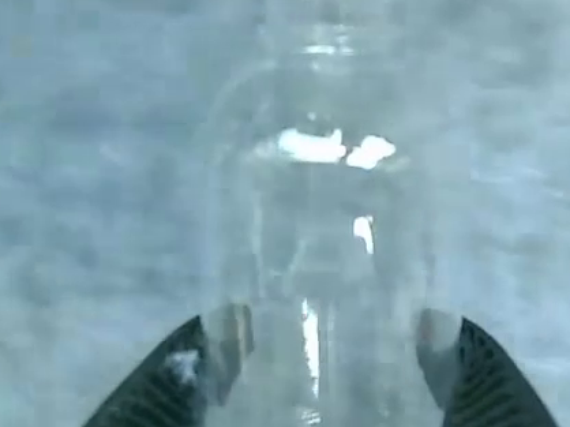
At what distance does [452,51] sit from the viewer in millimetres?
105

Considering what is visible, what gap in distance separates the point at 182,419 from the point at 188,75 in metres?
0.059

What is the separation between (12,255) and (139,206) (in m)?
0.029

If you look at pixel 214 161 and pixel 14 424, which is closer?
pixel 214 161

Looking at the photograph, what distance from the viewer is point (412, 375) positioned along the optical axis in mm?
114

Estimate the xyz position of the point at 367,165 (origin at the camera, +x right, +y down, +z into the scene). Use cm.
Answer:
(1.5, -0.9, 10.9)

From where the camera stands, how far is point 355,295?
0.369 ft

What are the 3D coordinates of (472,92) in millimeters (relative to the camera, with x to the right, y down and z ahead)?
(33, -22, 107)

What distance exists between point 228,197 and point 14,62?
0.046 m

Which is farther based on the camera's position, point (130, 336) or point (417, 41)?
point (130, 336)

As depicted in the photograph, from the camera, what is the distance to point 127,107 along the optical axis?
0.118m

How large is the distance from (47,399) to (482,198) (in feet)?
0.336

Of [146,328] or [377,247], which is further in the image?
[146,328]

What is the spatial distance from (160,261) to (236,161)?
0.027m

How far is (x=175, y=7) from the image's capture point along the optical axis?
11.1 centimetres

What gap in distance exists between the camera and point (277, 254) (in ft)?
0.373

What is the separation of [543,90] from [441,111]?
1.8 cm

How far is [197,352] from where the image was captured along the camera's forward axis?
10.9cm

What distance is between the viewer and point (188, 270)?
126 mm

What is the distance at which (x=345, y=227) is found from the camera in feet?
0.362

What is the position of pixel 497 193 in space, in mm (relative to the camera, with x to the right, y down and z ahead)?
(40, -4, 112)
